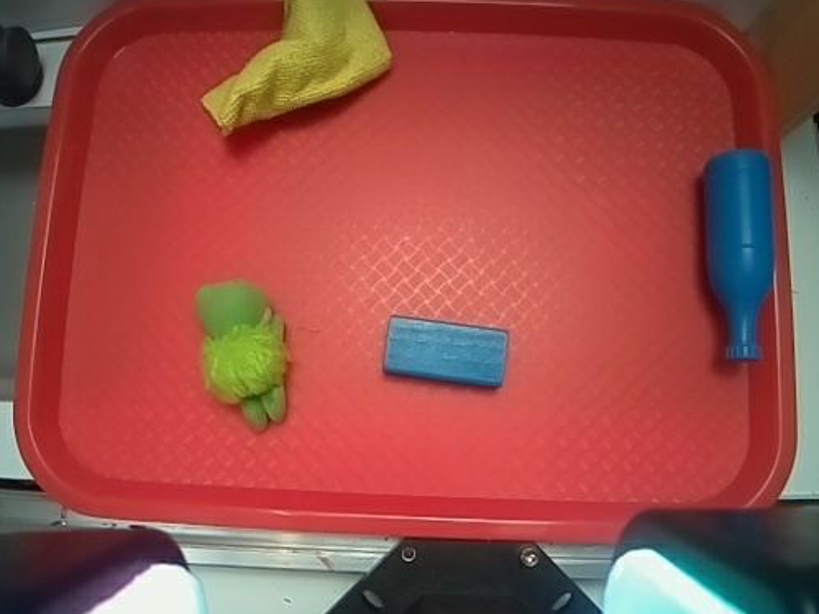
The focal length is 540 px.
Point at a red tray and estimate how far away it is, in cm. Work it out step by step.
Location: (578, 148)
Edges: (34, 248), (788, 275)
Size in the image = √((788 − 34)² + (275 − 248)²) = 754 px
Actual size ≈ 42.3 cm
Distance = focal length × actual size / size in the image = 540 × 42.3 / 754 = 30.3 cm
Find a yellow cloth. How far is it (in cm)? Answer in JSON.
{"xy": [301, 51], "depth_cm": 29.6}
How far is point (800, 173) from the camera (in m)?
0.31
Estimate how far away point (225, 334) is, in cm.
28.4
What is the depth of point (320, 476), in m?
0.30
